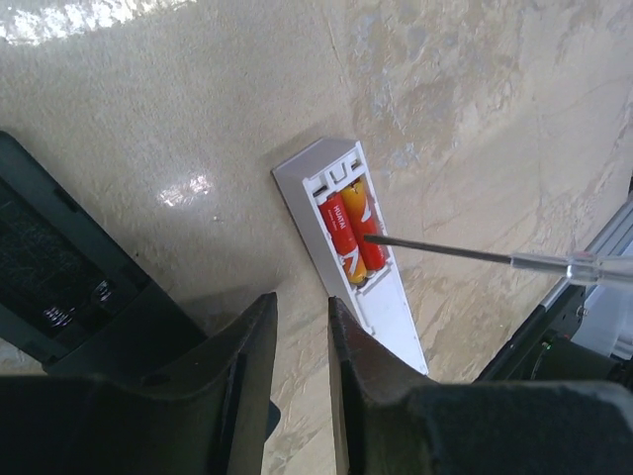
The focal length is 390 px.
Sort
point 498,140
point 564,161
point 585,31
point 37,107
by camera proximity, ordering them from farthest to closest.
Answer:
point 564,161 > point 585,31 > point 498,140 > point 37,107

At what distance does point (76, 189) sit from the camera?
0.110m

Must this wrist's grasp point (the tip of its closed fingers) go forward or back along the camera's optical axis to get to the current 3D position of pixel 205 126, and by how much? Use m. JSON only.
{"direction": "back", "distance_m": 0.020}

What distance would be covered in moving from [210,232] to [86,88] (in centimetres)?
5.8

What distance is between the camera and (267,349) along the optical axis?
0.400 ft

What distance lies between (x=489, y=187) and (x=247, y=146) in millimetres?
179

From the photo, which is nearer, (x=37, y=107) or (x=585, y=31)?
(x=37, y=107)

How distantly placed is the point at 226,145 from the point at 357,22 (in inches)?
2.96

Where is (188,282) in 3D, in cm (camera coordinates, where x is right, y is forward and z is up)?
(-4.9, 14.0, -1.5)

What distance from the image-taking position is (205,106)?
4.97 inches

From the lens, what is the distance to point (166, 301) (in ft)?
0.412

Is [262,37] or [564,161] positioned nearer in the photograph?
[262,37]

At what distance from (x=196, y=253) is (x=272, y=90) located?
0.065 meters

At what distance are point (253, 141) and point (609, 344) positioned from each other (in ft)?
2.225

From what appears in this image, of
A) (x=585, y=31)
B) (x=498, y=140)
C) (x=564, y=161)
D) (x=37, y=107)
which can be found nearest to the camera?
(x=37, y=107)

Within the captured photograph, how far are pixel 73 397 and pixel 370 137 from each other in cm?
16.1

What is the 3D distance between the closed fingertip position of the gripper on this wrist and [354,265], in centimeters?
2.8

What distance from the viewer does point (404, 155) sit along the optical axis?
193 millimetres

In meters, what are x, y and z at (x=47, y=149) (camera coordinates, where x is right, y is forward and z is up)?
(-0.075, 0.104, 0.025)

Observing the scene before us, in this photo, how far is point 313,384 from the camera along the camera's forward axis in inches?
7.84

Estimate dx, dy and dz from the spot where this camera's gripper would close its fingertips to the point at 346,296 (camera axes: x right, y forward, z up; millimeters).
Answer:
(18, 17, 1)

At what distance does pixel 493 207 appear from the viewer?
26.5 centimetres

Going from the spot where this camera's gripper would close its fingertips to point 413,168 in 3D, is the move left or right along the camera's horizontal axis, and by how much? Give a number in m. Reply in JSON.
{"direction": "right", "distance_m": 0.056}

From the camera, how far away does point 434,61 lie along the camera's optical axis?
18.8 cm

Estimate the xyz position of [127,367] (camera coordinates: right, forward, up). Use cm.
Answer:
(-6.3, 12.2, -4.1)

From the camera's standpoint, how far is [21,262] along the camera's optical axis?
100 millimetres

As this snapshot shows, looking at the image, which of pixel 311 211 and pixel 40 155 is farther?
pixel 311 211
